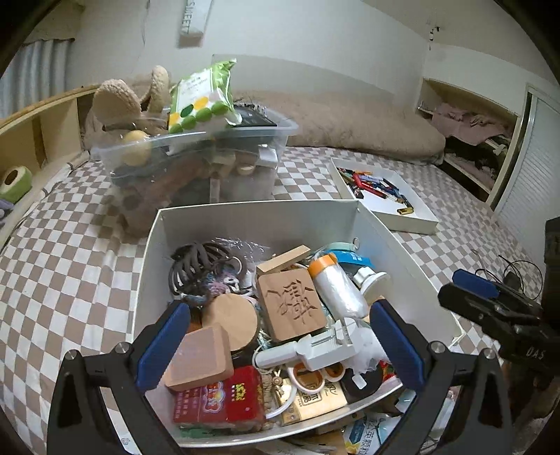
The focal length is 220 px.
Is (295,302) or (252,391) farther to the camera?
(295,302)

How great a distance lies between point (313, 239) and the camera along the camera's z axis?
0.352 meters

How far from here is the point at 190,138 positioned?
276 millimetres

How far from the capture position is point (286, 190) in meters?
0.544

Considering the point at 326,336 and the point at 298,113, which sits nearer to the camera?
the point at 326,336

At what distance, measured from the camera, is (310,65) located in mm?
858

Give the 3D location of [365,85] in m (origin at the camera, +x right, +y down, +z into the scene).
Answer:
(0.537, -0.946, 0.980)

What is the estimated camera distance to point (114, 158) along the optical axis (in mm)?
243

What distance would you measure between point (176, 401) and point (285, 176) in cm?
57.9

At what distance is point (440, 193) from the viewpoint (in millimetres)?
746

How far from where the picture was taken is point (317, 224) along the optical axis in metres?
0.335

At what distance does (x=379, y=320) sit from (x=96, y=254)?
1.442ft

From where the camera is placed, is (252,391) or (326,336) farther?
(326,336)

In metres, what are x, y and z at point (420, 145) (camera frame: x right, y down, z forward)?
(0.786, -0.520, 0.906)

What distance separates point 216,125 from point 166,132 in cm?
8.5

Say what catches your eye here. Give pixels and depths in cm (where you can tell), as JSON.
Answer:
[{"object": "roll", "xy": [338, 287], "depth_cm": 22.9}, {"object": "bed", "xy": [70, 280]}, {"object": "full white box", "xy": [245, 217], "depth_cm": 29.2}]

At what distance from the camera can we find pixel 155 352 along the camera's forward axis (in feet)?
0.221

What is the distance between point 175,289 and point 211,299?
65mm
